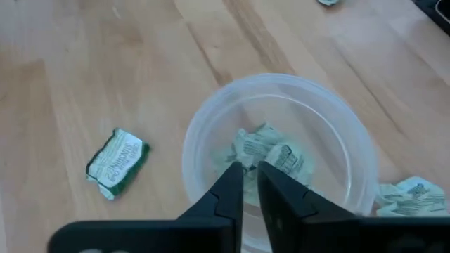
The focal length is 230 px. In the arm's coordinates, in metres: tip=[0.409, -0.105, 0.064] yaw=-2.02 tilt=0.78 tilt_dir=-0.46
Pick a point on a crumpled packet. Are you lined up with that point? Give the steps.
Crumpled packet: pixel (261, 149)
Spot straight below the gripper: (240, 191)
Offset right in the picture ≈ 0.013 m
Offset up in the picture ≈ 0.023 m
Picture right, in the arm's axes = (cos(yaw), sin(yaw)) = (cos(-2.02), sin(-2.02)) = (-0.434, -0.901)
Picture up, in the arm's axes = (-sin(yaw), cos(yaw)) = (0.901, -0.434)
Move = offset right * picture right + offset up * picture up = 0.013 * (-0.434, -0.901) + 0.023 * (0.901, -0.434) = (0.015, -0.022) m
New position = tip + move = (0.409, -0.105) + (0.015, -0.022) = (0.424, -0.127) m
Distance to move = sqrt(0.015^2 + (-0.022)^2) = 0.027 m
Lined up (within 0.02 m)? 0.027 >= 0.02, so no
